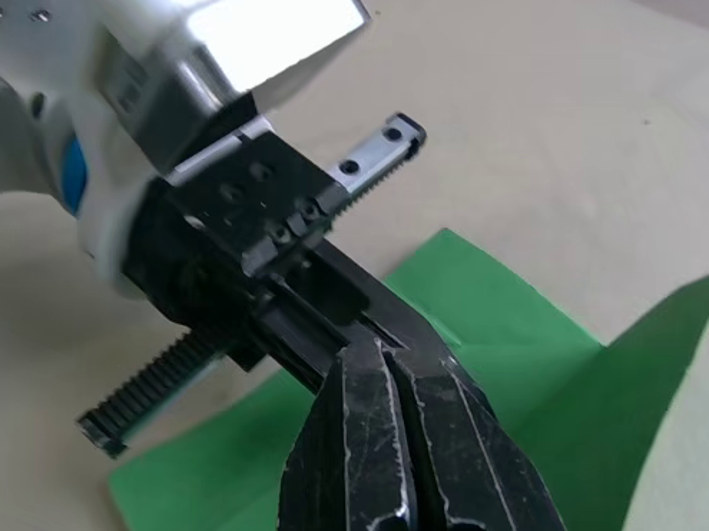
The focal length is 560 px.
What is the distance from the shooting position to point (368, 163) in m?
0.15

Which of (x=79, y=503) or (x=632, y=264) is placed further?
(x=632, y=264)

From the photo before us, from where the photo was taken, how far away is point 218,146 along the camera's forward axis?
0.13 m

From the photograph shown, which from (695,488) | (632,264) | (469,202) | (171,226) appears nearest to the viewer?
(171,226)

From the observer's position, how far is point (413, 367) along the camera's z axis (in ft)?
0.26

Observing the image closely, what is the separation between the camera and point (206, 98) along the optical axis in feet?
0.27

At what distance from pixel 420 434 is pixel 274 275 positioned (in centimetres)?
7.1

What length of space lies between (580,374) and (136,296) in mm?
135

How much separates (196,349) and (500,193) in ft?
0.51

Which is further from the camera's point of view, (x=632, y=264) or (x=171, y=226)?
(x=632, y=264)

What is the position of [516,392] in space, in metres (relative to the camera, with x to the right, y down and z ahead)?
(0.052, 0.041, 0.179)

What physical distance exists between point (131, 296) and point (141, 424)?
38mm

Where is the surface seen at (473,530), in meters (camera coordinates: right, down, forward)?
(0.012, 0.027, 0.056)

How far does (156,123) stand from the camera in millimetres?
92

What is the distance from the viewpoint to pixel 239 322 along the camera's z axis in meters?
0.14

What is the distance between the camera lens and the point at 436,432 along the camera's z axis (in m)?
0.07

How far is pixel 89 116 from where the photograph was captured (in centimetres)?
11.8

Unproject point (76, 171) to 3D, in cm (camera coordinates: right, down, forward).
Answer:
(-7.1, -2.4, 14.2)

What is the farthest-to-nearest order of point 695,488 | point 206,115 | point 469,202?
point 469,202, point 695,488, point 206,115

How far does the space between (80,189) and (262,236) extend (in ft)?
0.18

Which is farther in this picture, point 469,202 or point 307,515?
point 469,202

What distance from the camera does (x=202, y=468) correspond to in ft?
0.56

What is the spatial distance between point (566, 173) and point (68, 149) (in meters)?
0.19
